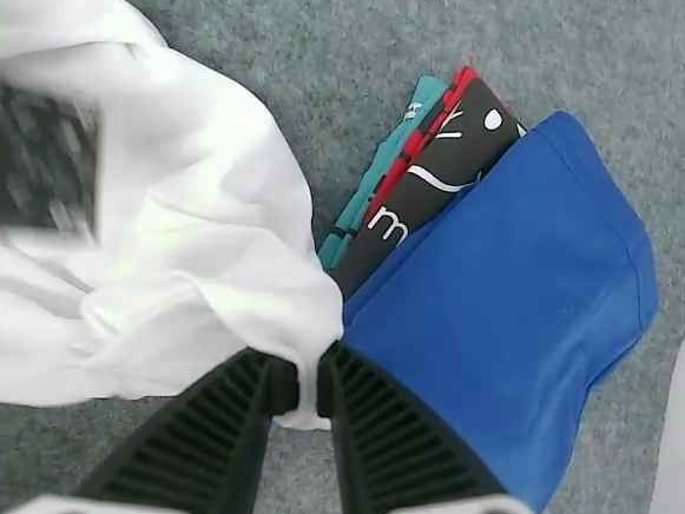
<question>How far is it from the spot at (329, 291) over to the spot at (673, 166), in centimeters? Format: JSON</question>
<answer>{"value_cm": 40.7}</answer>
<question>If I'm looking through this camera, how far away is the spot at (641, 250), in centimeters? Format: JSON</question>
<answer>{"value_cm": 27.0}</answer>
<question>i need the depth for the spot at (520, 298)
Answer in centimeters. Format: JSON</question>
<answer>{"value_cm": 25.1}</answer>
